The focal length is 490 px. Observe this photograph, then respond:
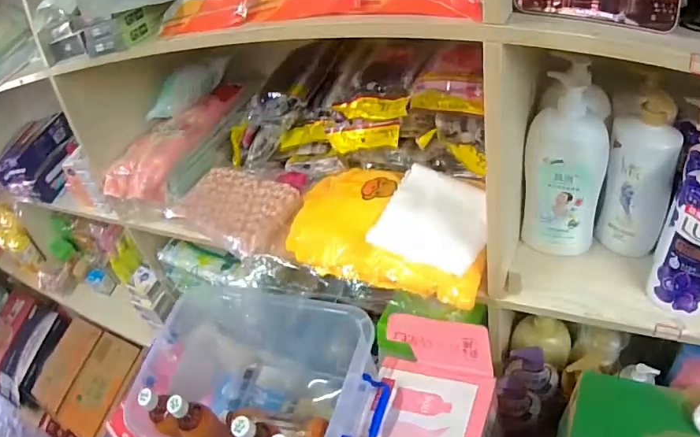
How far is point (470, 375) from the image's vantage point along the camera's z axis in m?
0.587

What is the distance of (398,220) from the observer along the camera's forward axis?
2.202ft

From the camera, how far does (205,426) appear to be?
0.666 m

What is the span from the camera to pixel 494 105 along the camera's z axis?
0.439m

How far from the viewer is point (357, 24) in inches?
18.57

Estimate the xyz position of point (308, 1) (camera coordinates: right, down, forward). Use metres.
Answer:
(-0.057, -0.230, 0.486)

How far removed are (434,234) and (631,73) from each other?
35.3cm

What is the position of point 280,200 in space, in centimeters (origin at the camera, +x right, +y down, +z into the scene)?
(-12.0, -3.2, 82.8)

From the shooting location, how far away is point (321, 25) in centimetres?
49.1

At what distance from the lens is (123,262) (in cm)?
125.7

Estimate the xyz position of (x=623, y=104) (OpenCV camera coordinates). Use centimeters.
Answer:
(35.8, -16.6, 57.2)

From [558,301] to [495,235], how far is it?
14.5 centimetres

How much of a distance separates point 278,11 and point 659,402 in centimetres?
64.1

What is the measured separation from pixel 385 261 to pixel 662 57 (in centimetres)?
42.8

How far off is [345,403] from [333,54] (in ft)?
1.984

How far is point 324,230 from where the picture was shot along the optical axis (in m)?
0.703

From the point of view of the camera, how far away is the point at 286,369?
969 mm
